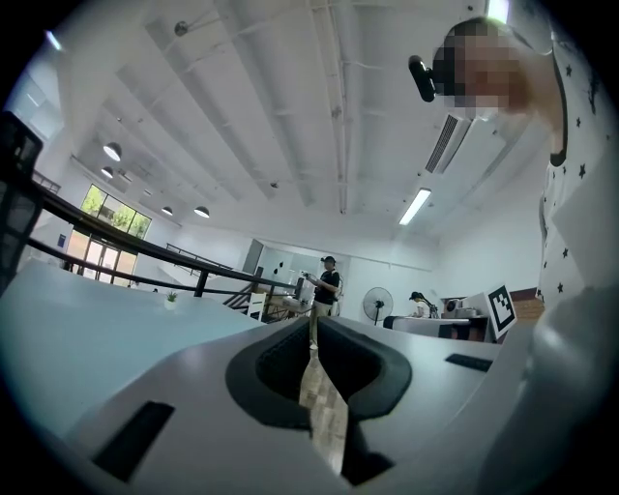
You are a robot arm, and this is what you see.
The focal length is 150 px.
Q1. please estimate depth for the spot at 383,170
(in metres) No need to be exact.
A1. 2.65 m

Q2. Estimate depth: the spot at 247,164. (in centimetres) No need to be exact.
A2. 367 cm

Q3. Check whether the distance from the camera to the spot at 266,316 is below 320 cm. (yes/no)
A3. yes

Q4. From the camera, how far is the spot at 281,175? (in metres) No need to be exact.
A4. 3.90 m

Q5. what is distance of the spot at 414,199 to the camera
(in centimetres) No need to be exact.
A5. 226 cm

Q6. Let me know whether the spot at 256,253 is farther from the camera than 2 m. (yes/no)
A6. yes

